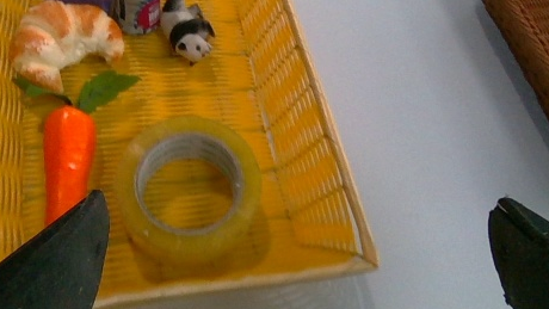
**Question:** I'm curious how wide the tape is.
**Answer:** 4.1 inches

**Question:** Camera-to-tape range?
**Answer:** 14.7 inches

